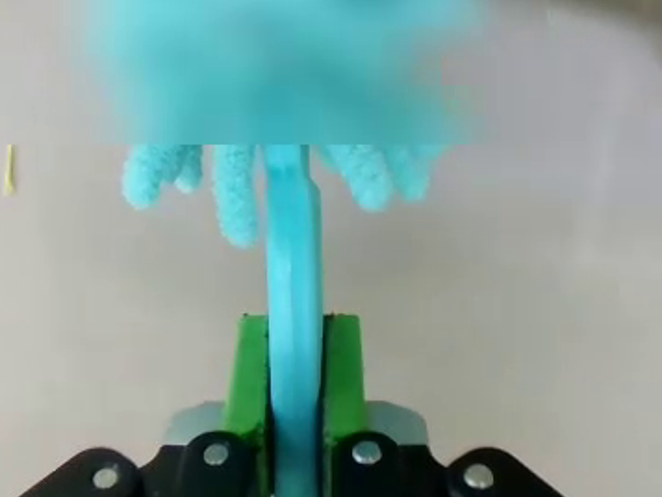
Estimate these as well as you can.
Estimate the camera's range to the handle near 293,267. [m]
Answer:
~0.114 meters.
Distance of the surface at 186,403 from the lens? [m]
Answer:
~0.367 meters.
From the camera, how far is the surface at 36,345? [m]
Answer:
~0.379 meters.
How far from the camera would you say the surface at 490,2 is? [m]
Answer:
~0.310 meters.
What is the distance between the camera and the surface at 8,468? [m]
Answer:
~0.396 meters.
